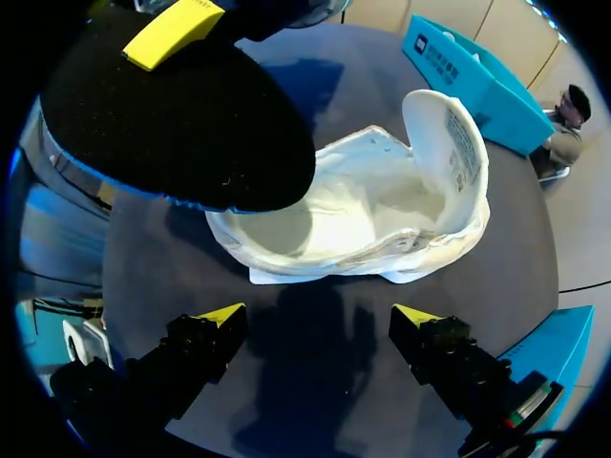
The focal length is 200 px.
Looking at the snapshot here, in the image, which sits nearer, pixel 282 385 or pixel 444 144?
pixel 444 144

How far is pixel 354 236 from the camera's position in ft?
0.618

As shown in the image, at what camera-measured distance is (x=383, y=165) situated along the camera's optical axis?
147 millimetres

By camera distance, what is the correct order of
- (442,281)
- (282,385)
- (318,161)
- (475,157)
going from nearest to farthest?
(475,157) < (318,161) < (282,385) < (442,281)

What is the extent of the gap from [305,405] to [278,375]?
0.050 meters

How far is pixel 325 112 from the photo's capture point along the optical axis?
0.265 meters

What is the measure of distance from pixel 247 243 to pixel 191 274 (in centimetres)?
14.6

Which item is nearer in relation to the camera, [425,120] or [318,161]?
[425,120]

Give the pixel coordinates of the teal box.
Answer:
(469, 77)

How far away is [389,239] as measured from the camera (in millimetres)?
101

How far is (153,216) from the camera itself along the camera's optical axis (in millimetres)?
215

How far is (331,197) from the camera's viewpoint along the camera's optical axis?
17.6 centimetres

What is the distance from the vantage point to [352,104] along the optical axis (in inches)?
10.72

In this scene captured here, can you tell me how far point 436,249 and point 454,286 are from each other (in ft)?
0.316

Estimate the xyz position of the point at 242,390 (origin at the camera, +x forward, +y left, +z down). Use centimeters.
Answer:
(16.7, 8.9, 18.1)

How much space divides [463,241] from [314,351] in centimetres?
18.9

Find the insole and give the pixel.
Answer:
(182,124)

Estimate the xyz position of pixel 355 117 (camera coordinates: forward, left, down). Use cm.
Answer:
(26.4, -5.5, -17.6)

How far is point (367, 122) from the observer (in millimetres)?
262
